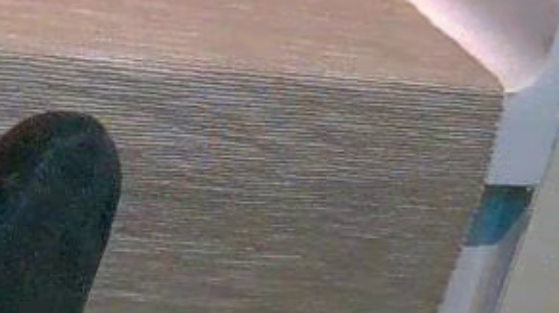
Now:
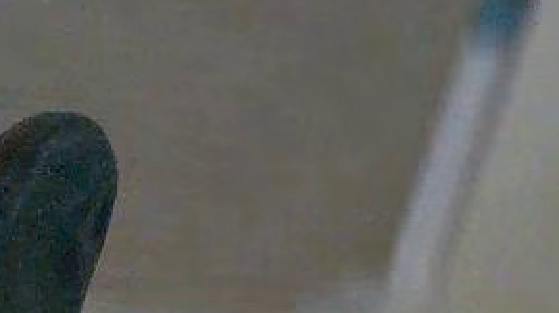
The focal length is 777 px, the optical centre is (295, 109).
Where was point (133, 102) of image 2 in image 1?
[134, 305]
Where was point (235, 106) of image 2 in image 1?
[236, 306]
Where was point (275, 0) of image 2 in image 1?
[278, 210]
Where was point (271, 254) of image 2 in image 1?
out of view
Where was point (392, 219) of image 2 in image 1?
out of view
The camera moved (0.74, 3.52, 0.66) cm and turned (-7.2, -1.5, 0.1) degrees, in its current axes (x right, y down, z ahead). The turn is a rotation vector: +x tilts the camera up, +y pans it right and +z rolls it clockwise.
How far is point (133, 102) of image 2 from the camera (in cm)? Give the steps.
Same point in image 1: (134, 305)
Lens distortion: small
With the camera's turn undone = (134, 305) rotated by (7.2, 1.5, -0.1) degrees = (159, 203)
Disparity in y = 203 - 102 = 101 px
Pixels from centre = 203 - 109 = 94 px
Depth = (focal length * move down - pixels from centre * move ahead) / disparity = (777 * 3.52 - 94 * 0.66) / 101 = (2735.04 - 62.04) / 101 = 2673 / 101 = 26.5 cm
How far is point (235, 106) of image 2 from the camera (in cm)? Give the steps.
Same point in image 1: (236, 306)
Lens distortion: small
With the camera's turn undone = (236, 306) rotated by (7.2, 1.5, -0.1) degrees = (258, 205)
Disparity in y = 205 - 106 = 99 px
Pixels from centre = 205 - 109 = 96 px
Depth = (focal length * move down - pixels from centre * move ahead) / disparity = (777 * 3.52 - 96 * 0.66) / 99 = (2735.04 - 63.36) / 99 = 2671.68 / 99 = 27.0 cm
